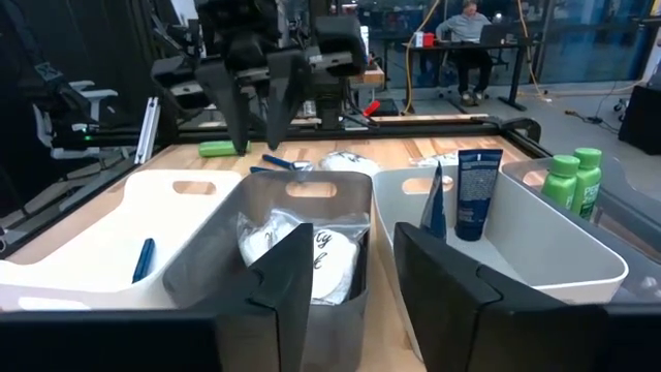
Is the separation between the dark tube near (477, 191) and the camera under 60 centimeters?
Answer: Yes.
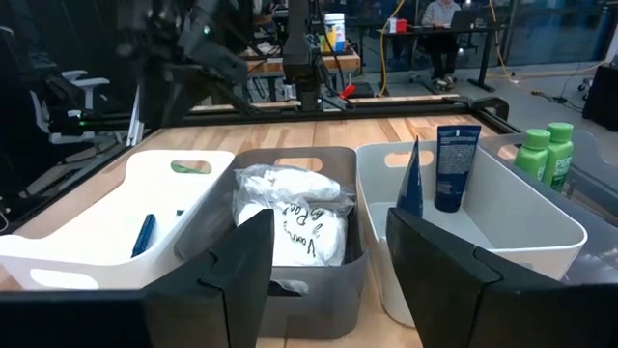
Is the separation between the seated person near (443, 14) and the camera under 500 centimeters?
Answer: Yes.
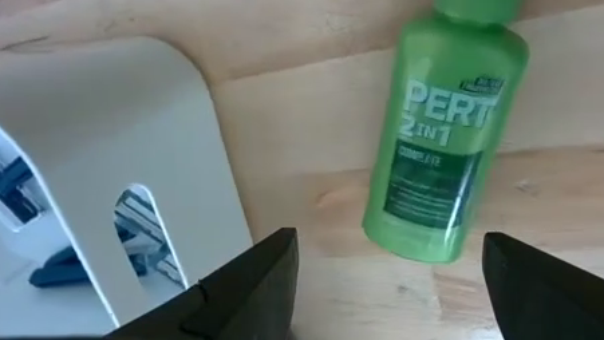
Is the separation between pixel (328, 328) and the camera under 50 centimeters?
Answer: Yes.
